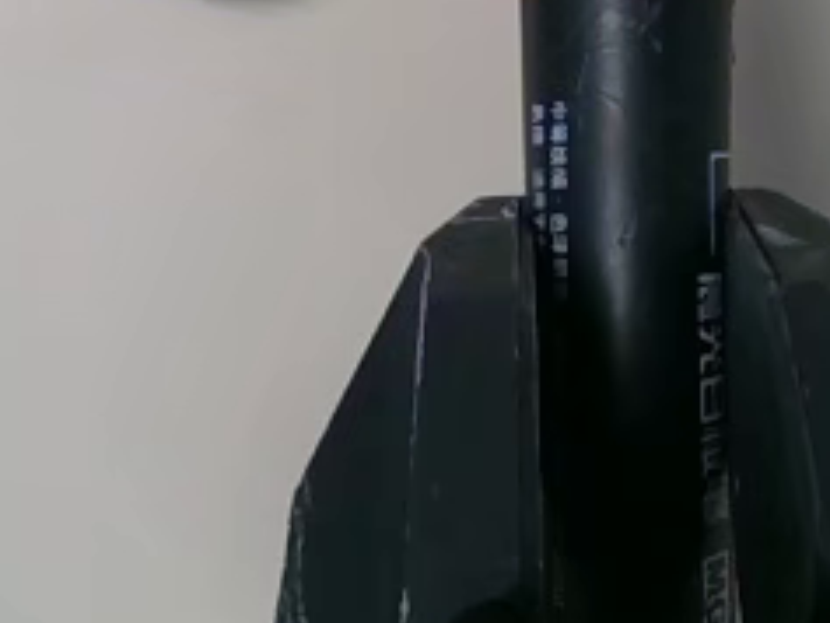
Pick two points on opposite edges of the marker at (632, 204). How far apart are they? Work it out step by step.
True size: about 1.6 cm
Edges: (527, 204), (723, 204)
Size in pixels = 723 - 527 = 196 px
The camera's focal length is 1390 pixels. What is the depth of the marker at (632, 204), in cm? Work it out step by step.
Distance from the camera = focal length * true size / size in pixels = 1390 * 1.6 / 196 = 11.3 cm
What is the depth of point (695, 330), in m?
0.109
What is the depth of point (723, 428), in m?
0.110
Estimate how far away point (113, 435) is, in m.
0.165
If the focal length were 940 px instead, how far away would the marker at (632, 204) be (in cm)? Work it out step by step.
Distance from the camera = focal length * true size / size in pixels = 940 * 1.6 / 196 = 7.7 cm
